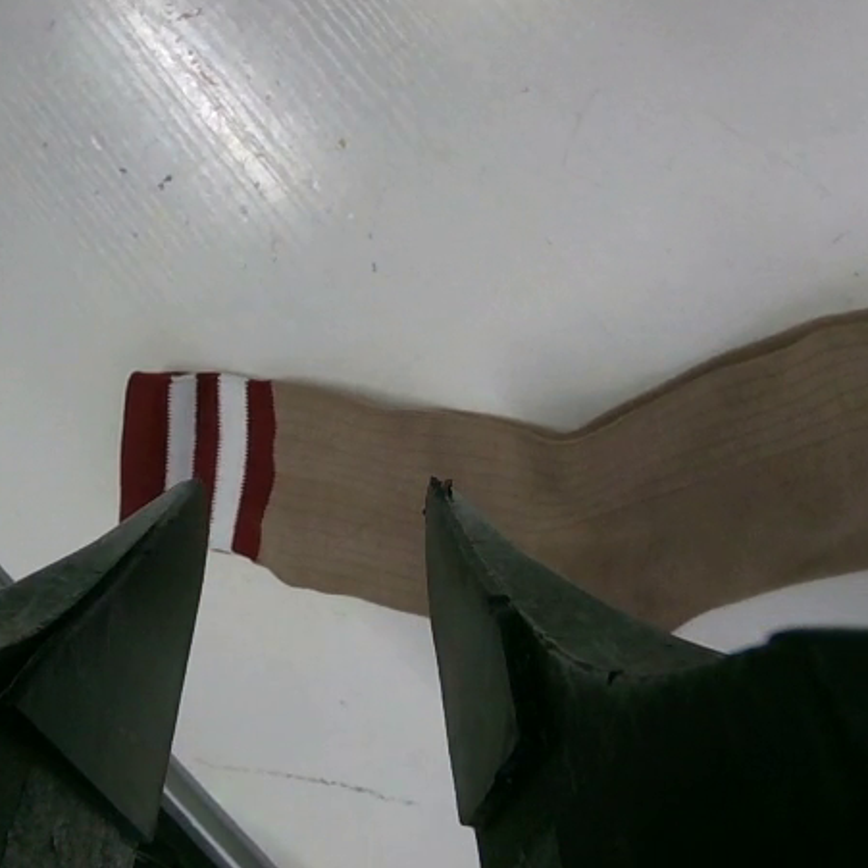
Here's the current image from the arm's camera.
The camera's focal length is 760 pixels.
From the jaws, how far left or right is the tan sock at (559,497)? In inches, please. Right 3.0 inches.
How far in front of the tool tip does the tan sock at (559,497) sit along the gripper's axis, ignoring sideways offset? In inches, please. Approx. 2.2 inches.
